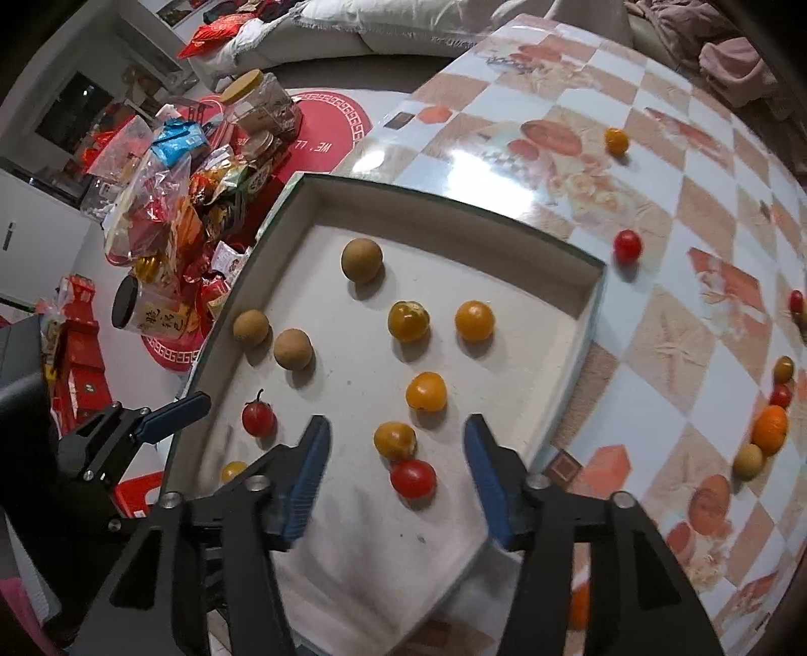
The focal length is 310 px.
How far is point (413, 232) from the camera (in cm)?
19.5
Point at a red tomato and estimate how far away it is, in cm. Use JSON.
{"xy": [413, 479], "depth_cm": 14.5}
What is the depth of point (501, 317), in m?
0.169
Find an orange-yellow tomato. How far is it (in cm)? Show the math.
Location: (427, 392)
Opposite edges: (406, 391), (446, 391)
Size in pixels = 446 - 406 = 40 px
Actual size ~ 2.1 cm
Distance from the camera = focal length * actual size / size in pixels = 310 * 2.1 / 40 = 16.3 cm
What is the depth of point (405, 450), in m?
0.153
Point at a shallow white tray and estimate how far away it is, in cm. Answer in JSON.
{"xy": [371, 568], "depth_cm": 15.7}
